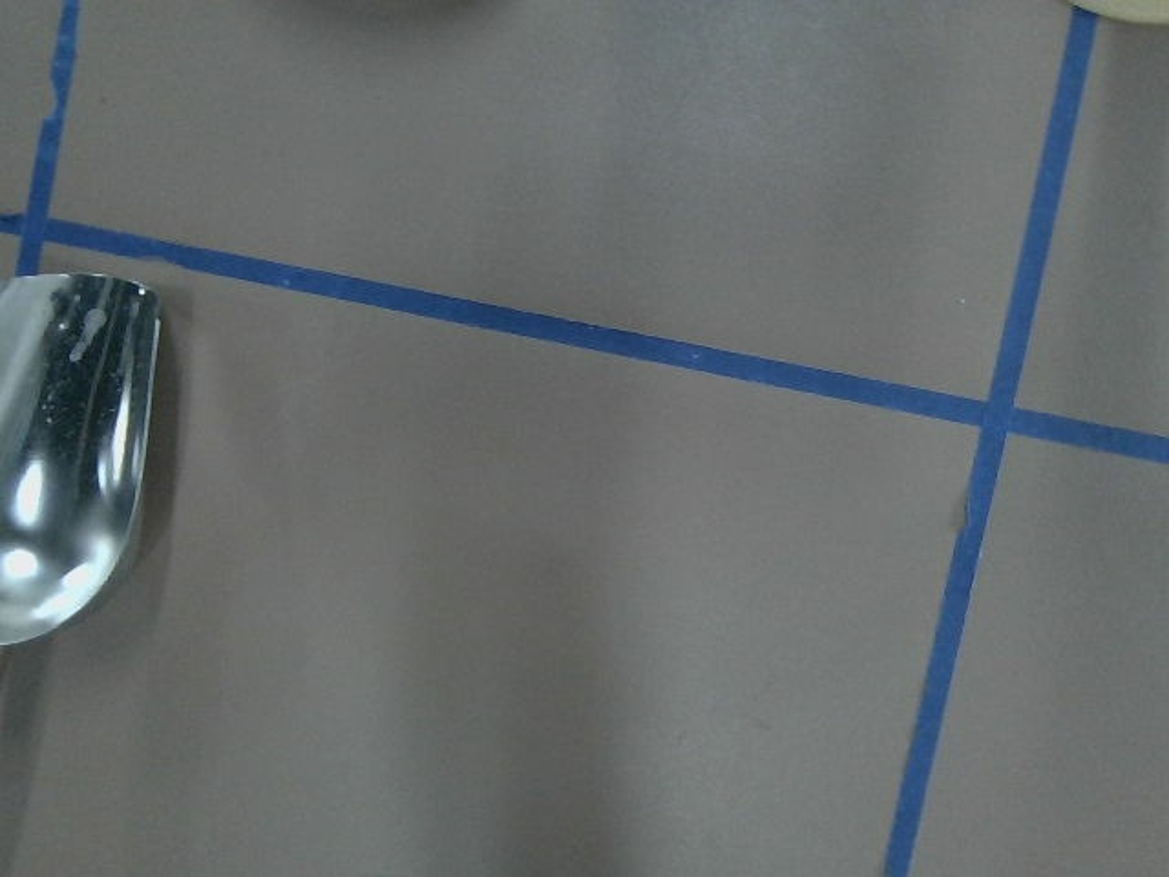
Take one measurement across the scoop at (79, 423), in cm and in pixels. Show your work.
Real size ≈ 13.6 cm
Edge pixels: (79, 274), (79, 611)
Apparent size = 611 - 274 = 337 px
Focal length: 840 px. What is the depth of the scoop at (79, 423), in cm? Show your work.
Depth = focal length * real size / apparent size = 840 * 13.6 / 337 = 33.9 cm
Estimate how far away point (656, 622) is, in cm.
34.3
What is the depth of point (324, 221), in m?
0.347
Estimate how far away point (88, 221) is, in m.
0.356
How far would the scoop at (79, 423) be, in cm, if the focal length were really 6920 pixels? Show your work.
Depth = focal length * real size / apparent size = 6920 * 13.6 / 337 = 279.3 cm
